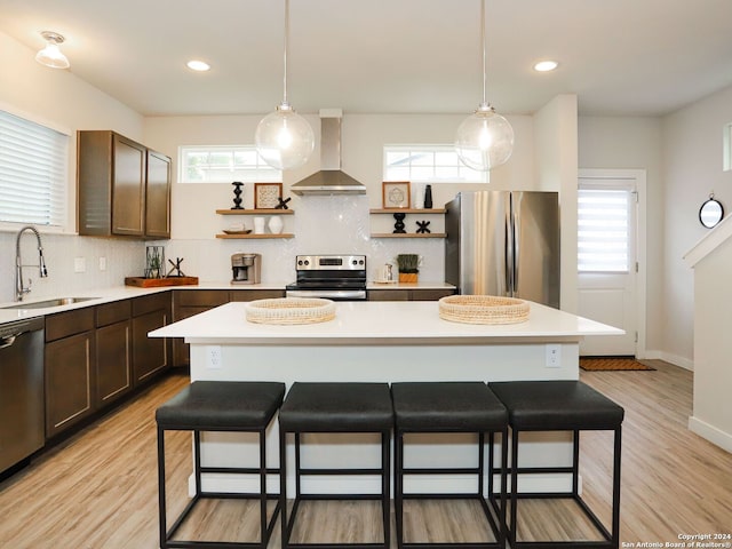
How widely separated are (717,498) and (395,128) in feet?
13.4

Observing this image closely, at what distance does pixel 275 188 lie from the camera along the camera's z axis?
4.79 m

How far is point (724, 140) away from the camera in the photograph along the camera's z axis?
4.16 meters

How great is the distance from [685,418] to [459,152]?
2686 mm

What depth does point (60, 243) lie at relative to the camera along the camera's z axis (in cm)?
352

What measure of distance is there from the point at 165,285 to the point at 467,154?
10.8 ft

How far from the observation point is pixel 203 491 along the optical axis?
2158 mm

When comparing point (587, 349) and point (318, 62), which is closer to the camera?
point (318, 62)

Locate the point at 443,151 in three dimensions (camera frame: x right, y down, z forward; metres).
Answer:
(0.87, -1.39, 4.93)

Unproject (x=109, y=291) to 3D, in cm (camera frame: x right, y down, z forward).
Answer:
(-225, 15, 383)

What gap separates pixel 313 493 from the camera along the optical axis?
7.03 ft

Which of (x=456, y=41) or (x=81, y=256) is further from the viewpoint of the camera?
(x=81, y=256)

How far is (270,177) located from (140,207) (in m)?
1.40

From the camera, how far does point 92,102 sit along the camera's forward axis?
3.94 meters

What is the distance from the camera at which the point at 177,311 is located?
13.9 feet

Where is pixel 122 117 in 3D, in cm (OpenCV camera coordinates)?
(-247, -160, 444)

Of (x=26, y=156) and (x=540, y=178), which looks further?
(x=540, y=178)

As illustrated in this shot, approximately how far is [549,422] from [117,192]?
372cm

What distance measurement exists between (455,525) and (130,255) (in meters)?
4.09

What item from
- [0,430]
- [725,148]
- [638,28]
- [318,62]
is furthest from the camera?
[725,148]

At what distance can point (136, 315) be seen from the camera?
360 cm

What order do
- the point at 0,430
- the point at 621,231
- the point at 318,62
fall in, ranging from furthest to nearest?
1. the point at 621,231
2. the point at 318,62
3. the point at 0,430

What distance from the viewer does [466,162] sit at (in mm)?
2324
